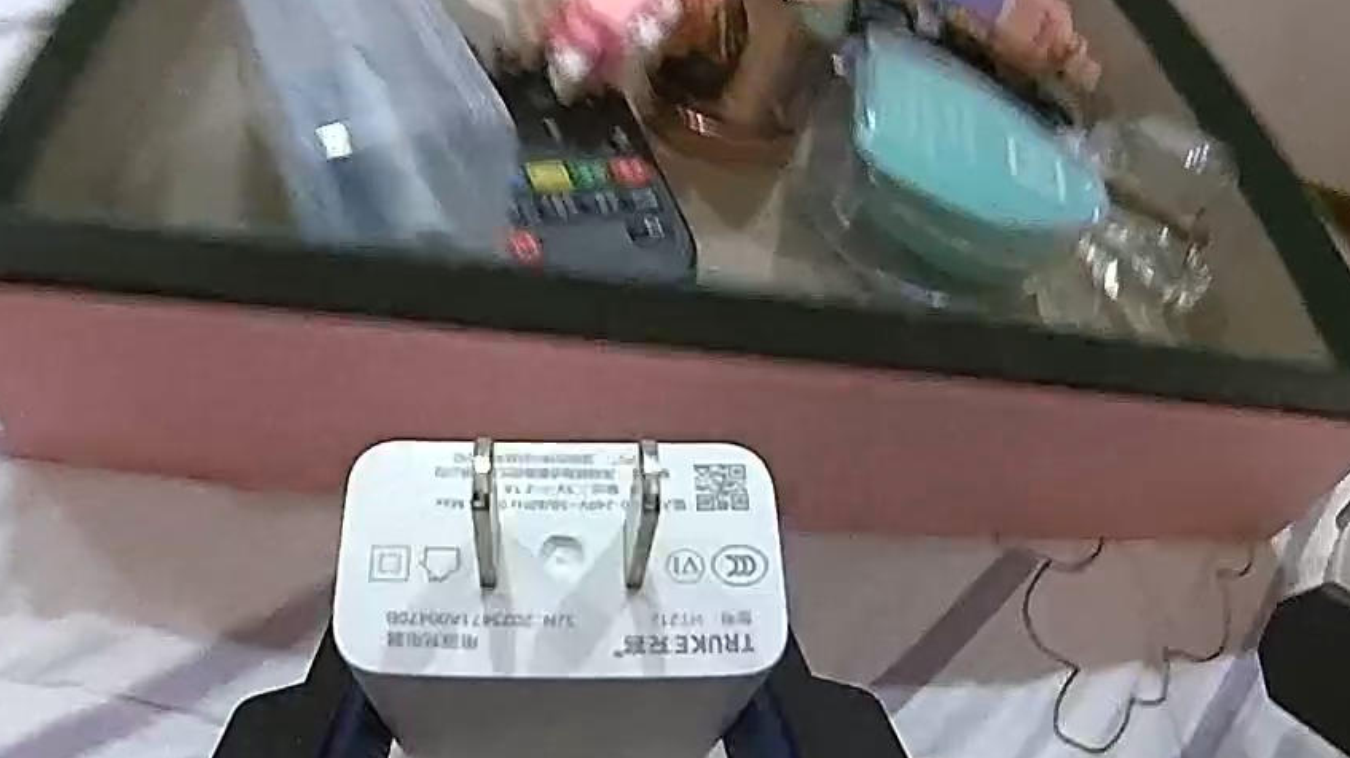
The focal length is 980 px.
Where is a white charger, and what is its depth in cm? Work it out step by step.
Position in the image: (563, 585)
Edge pixels: (332, 606), (788, 615)
Span in pixels = sqrt((788 - 332)**2 + (615 - 606)**2) = 456 px
Actual span ~ 4.0 cm
Distance from the camera = focal length * actual span / span in pixels = 980 * 4.0 / 456 = 8.6 cm
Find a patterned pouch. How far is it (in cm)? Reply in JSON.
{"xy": [1009, 11], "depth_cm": 24.8}
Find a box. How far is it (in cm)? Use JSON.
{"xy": [651, 410], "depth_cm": 14.3}
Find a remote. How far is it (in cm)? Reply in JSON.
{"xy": [595, 195], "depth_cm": 19.6}
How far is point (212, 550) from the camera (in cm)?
15.4
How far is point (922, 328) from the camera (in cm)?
13.2
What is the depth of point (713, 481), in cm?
8.8
